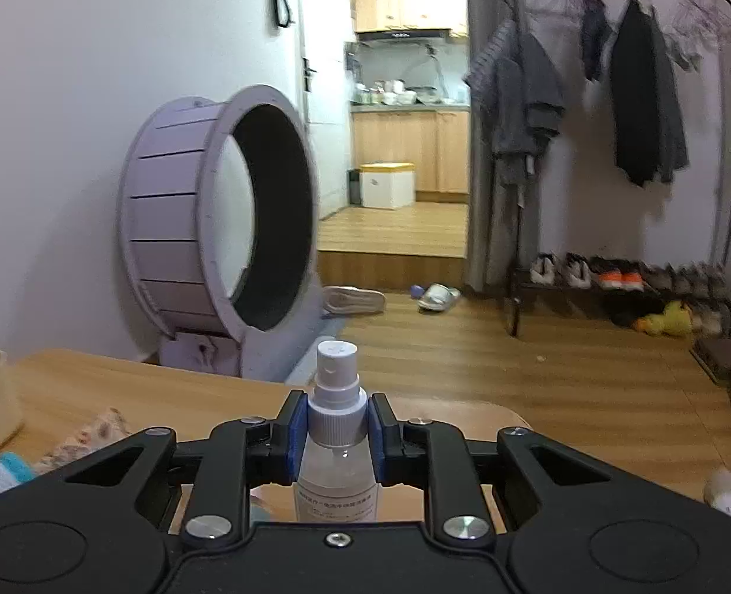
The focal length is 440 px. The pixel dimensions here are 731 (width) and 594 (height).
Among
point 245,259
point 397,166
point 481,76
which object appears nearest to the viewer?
point 481,76

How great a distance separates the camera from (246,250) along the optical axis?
1776mm

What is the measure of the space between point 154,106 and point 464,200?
8.366 ft

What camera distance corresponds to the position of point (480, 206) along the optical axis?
1.783m

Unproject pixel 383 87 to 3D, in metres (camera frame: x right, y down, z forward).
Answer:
(0.169, -1.775, 3.435)

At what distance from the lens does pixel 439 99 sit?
11.333ft

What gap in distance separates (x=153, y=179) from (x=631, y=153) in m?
1.570

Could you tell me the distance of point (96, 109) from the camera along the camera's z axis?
0.986 m

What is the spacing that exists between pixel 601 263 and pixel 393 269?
966 mm

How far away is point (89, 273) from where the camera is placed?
3.469 ft

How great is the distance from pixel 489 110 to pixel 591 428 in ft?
3.734

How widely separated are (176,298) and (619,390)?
1352mm

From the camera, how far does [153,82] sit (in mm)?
1197

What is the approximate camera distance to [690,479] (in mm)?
811

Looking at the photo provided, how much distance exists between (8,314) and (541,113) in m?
1.715

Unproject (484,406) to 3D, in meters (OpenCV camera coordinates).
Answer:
(0.101, 0.092, 0.355)

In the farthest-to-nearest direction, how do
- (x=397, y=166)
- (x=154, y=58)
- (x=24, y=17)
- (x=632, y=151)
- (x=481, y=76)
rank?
(x=397, y=166), (x=481, y=76), (x=632, y=151), (x=154, y=58), (x=24, y=17)

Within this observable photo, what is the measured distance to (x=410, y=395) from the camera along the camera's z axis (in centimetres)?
127.8

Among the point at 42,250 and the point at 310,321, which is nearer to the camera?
the point at 42,250

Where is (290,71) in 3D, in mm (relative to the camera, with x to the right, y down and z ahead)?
(-402, -1261, 2203)

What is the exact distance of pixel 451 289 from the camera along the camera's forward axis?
1971mm

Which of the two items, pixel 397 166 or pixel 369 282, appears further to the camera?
pixel 397 166

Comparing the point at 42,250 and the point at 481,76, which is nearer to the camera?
the point at 42,250
